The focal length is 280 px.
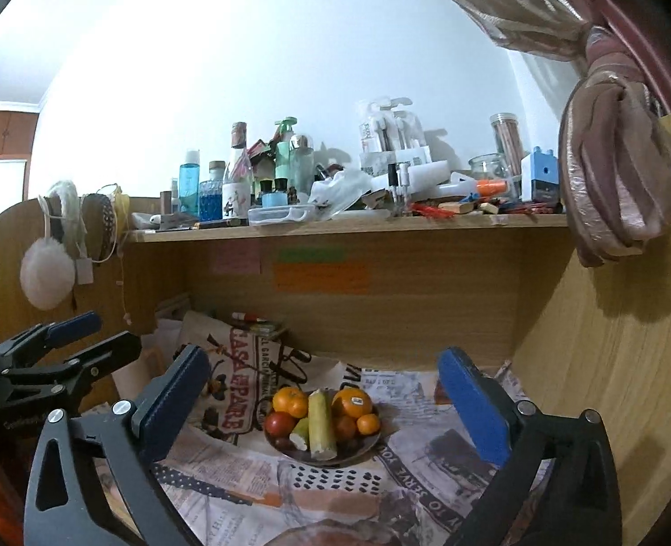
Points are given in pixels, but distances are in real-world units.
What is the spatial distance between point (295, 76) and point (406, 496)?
800mm

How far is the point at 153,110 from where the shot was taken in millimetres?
616

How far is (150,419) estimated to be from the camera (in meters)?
0.06

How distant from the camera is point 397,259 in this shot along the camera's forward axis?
0.52 metres

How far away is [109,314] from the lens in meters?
0.40

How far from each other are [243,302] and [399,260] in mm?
367

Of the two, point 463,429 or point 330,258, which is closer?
point 463,429

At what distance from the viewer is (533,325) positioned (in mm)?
387

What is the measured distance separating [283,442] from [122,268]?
0.45 metres

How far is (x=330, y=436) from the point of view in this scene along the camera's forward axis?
33.7 centimetres

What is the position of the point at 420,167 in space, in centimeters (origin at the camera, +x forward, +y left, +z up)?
(34.6, -11.8, 14.4)

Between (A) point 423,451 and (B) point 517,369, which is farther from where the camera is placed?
(B) point 517,369

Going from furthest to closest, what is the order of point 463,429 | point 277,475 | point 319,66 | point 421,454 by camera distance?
point 319,66 > point 463,429 > point 421,454 > point 277,475

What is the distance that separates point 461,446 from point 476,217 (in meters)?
0.34

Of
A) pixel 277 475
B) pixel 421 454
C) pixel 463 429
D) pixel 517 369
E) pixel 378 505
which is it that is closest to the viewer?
pixel 378 505

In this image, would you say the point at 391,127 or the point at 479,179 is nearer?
the point at 479,179

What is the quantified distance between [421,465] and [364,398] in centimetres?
15.1

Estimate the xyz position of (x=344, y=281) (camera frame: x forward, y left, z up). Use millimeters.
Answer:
(554, -19, -18)

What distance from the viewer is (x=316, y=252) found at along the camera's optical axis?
0.56 metres

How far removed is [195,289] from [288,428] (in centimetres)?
44.9

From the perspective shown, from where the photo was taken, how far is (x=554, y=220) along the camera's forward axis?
250 millimetres

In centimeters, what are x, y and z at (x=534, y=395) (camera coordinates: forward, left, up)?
(34.0, -33.8, -20.5)

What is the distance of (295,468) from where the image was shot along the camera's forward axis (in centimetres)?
32.4
